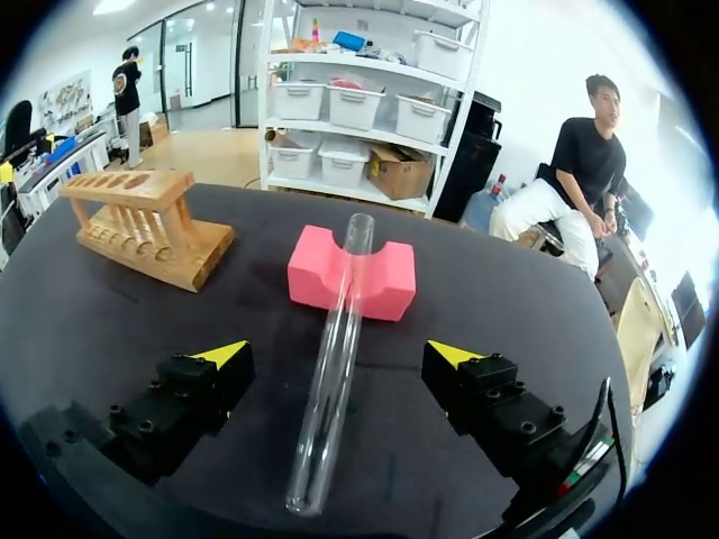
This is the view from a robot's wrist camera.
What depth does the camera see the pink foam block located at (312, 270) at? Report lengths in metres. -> The camera is 0.144 m from the pink foam block located at (312, 270).
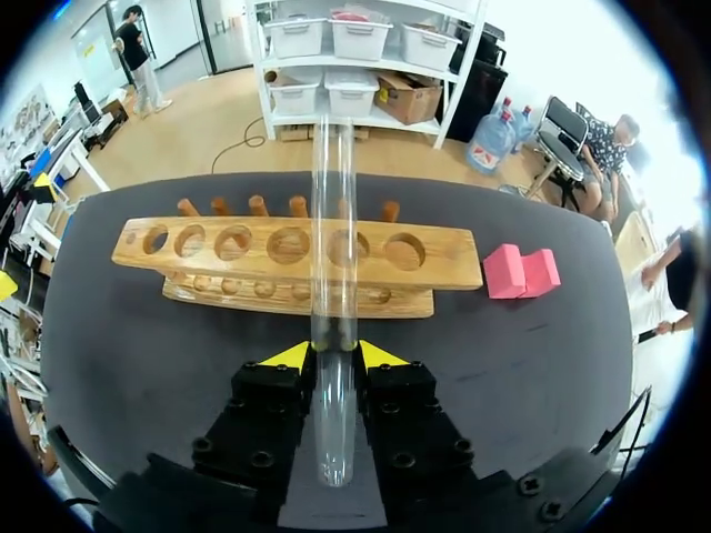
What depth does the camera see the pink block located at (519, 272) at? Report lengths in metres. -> The camera is 0.168 m from the pink block located at (519, 272).
